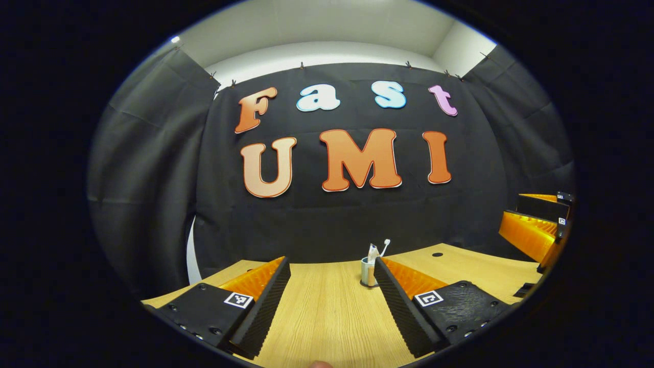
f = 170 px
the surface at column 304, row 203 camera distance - 0.821 meters.
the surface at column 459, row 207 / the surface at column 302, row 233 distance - 0.985 meters.
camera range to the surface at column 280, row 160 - 0.830 meters.
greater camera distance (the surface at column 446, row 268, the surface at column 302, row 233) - The surface at column 302, row 233.
